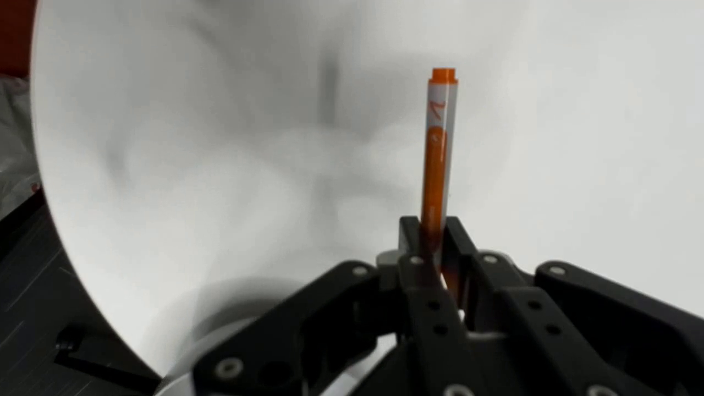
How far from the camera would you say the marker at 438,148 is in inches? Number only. 5.6
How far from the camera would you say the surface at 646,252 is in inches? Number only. 13.2
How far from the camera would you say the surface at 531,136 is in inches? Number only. 10.7
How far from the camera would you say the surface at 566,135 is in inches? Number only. 10.8
